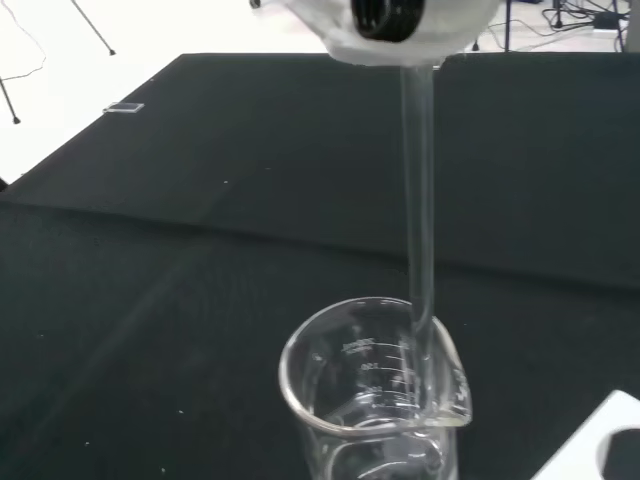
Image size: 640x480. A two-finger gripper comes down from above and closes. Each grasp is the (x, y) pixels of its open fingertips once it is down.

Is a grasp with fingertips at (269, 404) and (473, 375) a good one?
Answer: Yes

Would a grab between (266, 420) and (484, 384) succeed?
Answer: Yes

